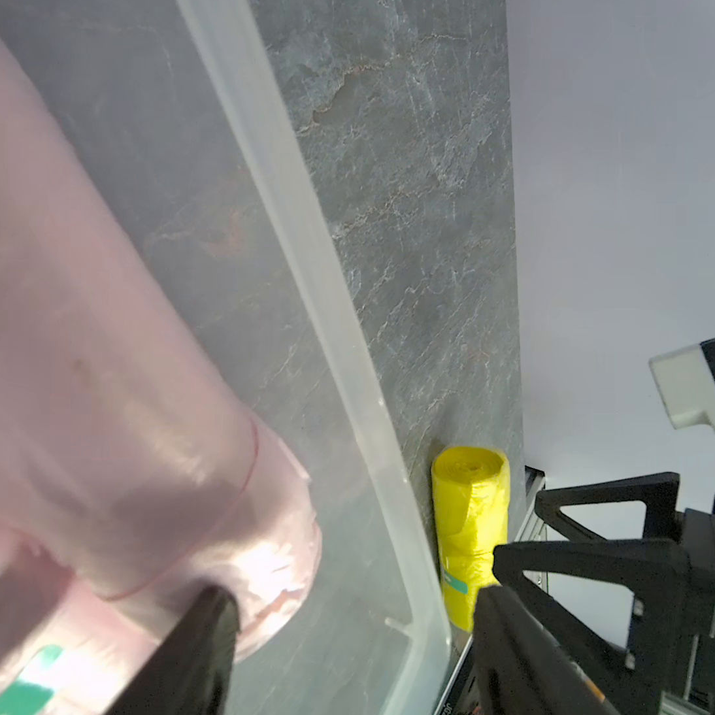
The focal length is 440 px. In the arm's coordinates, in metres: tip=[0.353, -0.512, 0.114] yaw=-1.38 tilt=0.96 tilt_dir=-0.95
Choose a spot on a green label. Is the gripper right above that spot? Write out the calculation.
Green label: pixel (26, 695)
Spot straight below the gripper: (314, 593)
Offset right in the image ≈ -0.045 m
Offset up in the image ≈ -0.013 m
Image right, in the arm's axes = (cos(yaw), sin(yaw)) = (cos(-1.38), sin(-1.38)) = (0.190, -0.982)
Image up, in the arm's axes = (-sin(yaw), cos(yaw)) = (0.982, 0.190)
Move = offset right · image right + offset up · image up = -0.045 · (0.190, -0.982) + (-0.013) · (0.982, 0.190) = (-0.021, 0.042) m
Goal = tip + move = (0.353, -0.512) + (-0.021, 0.042) = (0.332, -0.470) m
Distance to move = √((-0.021)² + 0.042²) = 0.047 m
Lined up (within 0.02 m)? 0.047 ≥ 0.02, so no
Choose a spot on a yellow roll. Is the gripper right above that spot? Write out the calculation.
Yellow roll: pixel (470, 472)
Spot straight below the gripper: (314, 593)
Offset right in the image ≈ 0.210 m
Offset up in the image ≈ -0.044 m (measured parallel to the ground, though from here the point appears above the landing spot)
Image right, in the arm's axes = (cos(yaw), sin(yaw)) = (cos(-1.38), sin(-1.38)) = (0.190, -0.982)
Image up, in the arm's axes = (-sin(yaw), cos(yaw)) = (0.982, 0.190)
Move = offset right · image right + offset up · image up = 0.210 · (0.190, -0.982) + (-0.044) · (0.982, 0.190) = (-0.003, -0.215) m
Goal = tip + move = (0.353, -0.512) + (-0.003, -0.215) = (0.350, -0.727) m
Distance to move = √((-0.003)² + (-0.215)²) = 0.215 m
Lined up (within 0.02 m)? 0.215 ≥ 0.02, so no
